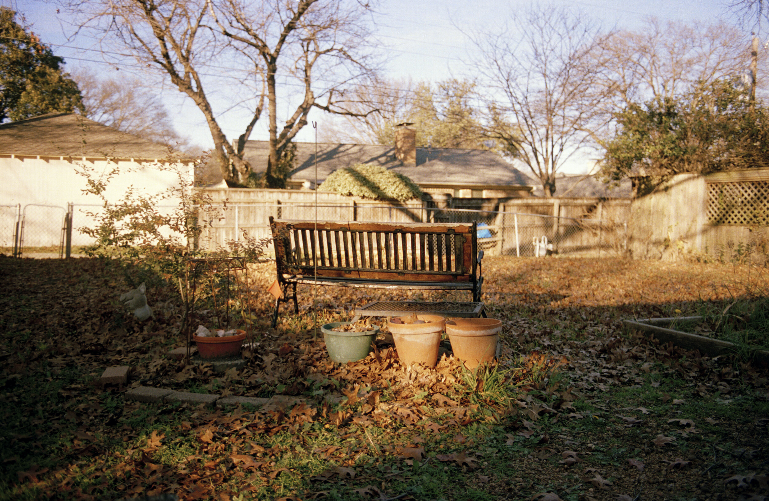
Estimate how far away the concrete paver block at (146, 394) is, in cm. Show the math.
Edges: (125, 396), (173, 391)
Actual size ≈ 36.9 cm
Size in the image = sqrt((173 - 125)^2 + (396 - 391)^2) = 48 px
Focal length ≈ 500 px
Distance = focal length * actual size / size in the image = 500 * 36.9 / 48 = 384.4 cm
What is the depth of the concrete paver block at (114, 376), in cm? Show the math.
Edges: (101, 376), (127, 375)
Actual size ≈ 21.1 cm
Size in the image = sqrt((127 - 101)^2 + (376 - 375)^2) = 26 px
Distance = focal length * actual size / size in the image = 500 * 21.1 / 26 = 405.8 cm
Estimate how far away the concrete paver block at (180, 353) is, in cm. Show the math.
Edges: (167, 354), (197, 351)
Actual size ≈ 28.5 cm
Size in the image = sqrt((197 - 167)^2 + (354 - 351)^2) = 30 px
Distance = focal length * actual size / size in the image = 500 * 28.5 / 30 = 475.0 cm
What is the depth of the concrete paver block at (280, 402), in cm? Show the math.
Edges: (262, 408), (304, 400)
Actual size ≈ 31.0 cm
Size in the image = sqrt((304 - 262)^2 + (408 - 400)^2) = 43 px
Distance = focal length * actual size / size in the image = 500 * 31.0 / 43 = 360.5 cm
